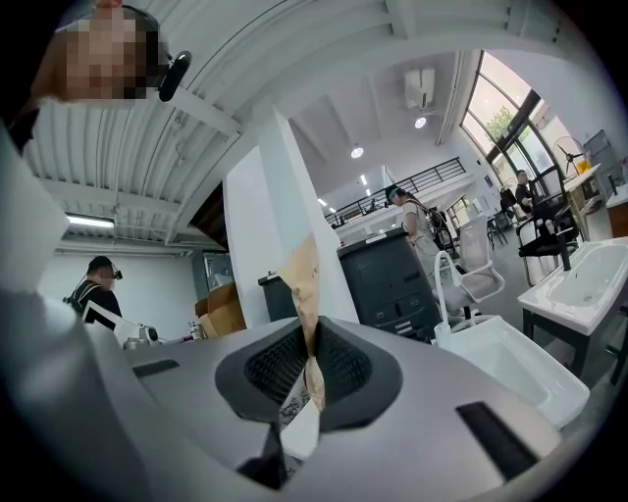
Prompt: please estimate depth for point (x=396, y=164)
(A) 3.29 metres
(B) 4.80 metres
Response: (B)

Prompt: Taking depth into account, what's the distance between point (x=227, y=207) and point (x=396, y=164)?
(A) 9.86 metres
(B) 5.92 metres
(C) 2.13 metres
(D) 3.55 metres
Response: (B)

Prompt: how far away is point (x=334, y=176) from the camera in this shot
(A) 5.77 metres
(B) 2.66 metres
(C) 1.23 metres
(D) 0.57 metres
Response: (A)

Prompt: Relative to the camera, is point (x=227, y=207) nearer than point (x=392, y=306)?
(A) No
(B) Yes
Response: (A)

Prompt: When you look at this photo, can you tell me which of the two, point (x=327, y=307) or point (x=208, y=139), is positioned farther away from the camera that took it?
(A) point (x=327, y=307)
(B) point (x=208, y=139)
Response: (B)

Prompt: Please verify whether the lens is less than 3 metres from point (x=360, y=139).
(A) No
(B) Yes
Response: (A)

